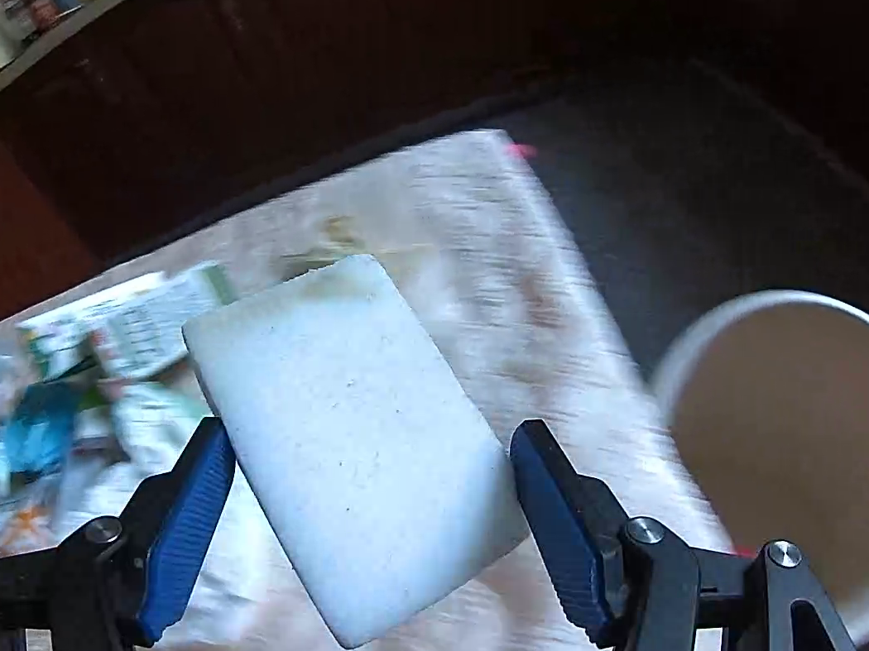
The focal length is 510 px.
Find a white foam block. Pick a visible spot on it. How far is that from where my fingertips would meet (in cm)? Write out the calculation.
Where the fingertips would meet: at (366, 439), depth ≈ 12.9 cm
White foam block: at (356, 448), depth ≈ 10.8 cm
Ahead = object depth - fingertip depth = 10.8 - 12.9 = -2.1 cm
Right of the fingertips ≈ -0.3 cm
Down from the fingertips ≈ -0.4 cm
Distance = sqrt(ahead^2 + right^2 + down^2) = sqrt((-2.1)^2 + (-0.3)^2 + (-0.4)^2) = 2.2 cm
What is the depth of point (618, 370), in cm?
22.3
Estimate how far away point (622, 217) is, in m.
0.985
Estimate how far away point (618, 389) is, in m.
0.215
